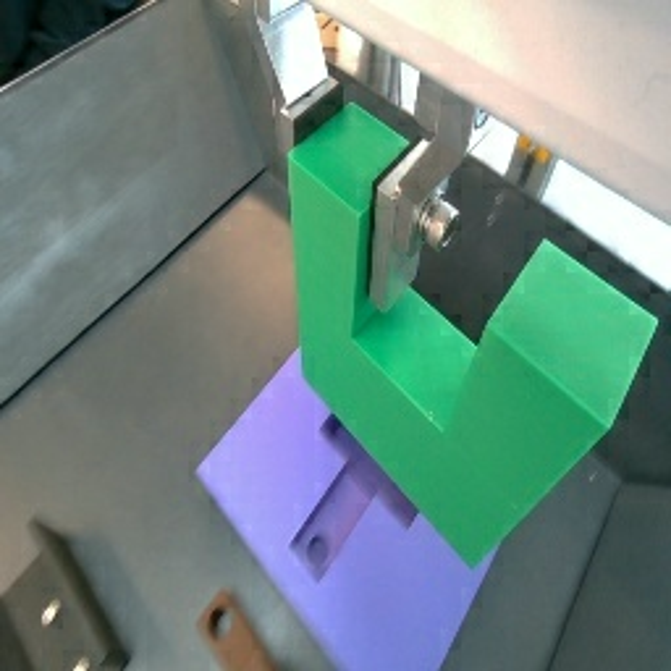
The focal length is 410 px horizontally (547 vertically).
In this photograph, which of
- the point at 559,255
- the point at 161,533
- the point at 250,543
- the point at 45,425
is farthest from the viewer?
the point at 45,425

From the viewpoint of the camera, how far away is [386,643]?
31.1 cm

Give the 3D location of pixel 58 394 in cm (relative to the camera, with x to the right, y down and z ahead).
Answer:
(-30.7, 5.1, 46.2)

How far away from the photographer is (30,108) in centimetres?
46.2

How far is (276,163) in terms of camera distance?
1.939 feet

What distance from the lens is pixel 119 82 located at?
1.665 ft

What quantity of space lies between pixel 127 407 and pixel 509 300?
0.449 metres

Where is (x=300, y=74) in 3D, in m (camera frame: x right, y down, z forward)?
(-0.009, -0.060, 0.124)

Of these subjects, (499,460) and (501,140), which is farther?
(501,140)

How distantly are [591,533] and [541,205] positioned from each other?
24.3cm

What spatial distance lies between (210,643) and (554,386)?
13.17 inches

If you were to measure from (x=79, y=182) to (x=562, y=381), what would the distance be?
549 mm

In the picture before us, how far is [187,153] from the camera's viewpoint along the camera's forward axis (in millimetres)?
551

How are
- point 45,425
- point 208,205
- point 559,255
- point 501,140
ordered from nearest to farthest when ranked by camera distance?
point 559,255
point 45,425
point 208,205
point 501,140

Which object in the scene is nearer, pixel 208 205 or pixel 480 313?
pixel 480 313

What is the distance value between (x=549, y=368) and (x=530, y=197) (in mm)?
315

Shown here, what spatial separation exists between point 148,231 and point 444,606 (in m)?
0.465

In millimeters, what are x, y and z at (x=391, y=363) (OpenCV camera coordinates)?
(22, 7, 144)

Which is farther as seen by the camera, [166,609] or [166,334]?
[166,334]

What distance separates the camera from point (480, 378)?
10.9 centimetres

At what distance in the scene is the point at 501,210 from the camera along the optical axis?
1.282 ft

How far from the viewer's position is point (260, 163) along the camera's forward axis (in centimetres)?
60.8

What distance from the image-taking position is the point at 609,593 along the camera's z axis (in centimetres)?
35.0
